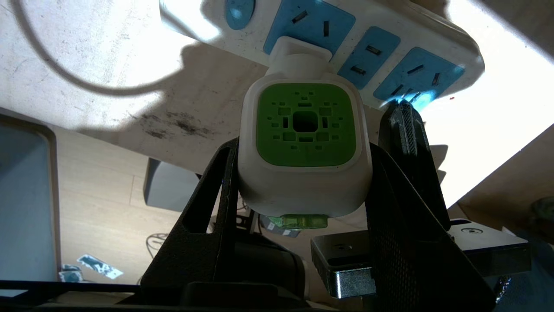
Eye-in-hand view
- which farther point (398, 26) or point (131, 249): Point (131, 249).
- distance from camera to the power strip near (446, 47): 5.3 in.
